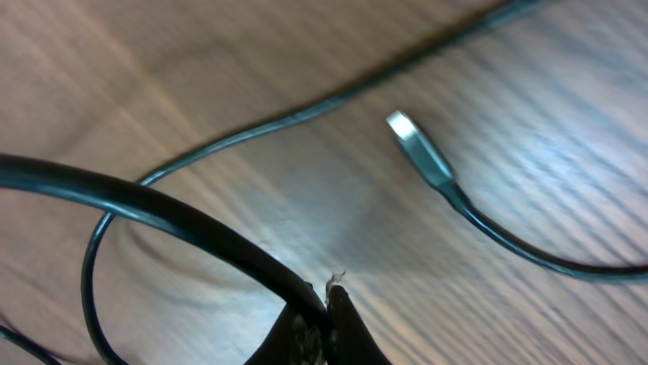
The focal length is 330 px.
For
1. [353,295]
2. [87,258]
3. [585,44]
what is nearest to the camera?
[585,44]

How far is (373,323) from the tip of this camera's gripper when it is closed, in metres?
0.075

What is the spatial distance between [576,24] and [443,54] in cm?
4.1

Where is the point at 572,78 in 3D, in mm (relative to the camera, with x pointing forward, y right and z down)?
(111, 84, -36)

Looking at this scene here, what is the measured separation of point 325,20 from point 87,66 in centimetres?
12.0

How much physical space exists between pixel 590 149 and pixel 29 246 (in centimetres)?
30.0

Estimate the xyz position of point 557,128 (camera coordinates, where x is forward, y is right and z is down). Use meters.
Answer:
(0.116, 0.083, -0.020)

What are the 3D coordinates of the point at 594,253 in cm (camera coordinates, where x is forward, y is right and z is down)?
(12.5, 10.3, 2.7)

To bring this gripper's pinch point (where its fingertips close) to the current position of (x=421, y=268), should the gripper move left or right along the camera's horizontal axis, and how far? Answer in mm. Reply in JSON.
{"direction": "right", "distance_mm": 43}

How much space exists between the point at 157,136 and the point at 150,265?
75 mm

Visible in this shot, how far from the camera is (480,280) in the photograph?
0.455ft

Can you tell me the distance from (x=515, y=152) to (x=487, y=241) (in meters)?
0.037

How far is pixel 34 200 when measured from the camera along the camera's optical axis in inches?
7.58

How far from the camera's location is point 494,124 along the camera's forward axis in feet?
0.396

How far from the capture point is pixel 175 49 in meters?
0.144

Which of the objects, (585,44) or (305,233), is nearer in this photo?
(585,44)

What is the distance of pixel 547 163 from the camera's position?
0.120 m

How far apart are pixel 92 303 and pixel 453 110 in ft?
0.769

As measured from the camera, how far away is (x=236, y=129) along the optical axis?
147 mm

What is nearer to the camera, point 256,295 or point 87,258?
point 256,295

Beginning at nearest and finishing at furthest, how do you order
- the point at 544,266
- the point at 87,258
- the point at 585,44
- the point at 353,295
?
the point at 585,44, the point at 544,266, the point at 353,295, the point at 87,258

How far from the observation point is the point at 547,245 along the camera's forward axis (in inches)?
5.04

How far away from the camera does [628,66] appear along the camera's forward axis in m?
0.106

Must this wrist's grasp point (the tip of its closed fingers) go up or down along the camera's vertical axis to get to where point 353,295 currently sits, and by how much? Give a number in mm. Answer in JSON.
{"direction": "down", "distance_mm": 20}

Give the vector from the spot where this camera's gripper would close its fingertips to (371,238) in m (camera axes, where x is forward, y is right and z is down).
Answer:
(0.051, 0.021, -0.009)

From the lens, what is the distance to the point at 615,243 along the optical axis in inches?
4.80

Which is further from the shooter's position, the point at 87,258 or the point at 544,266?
the point at 87,258
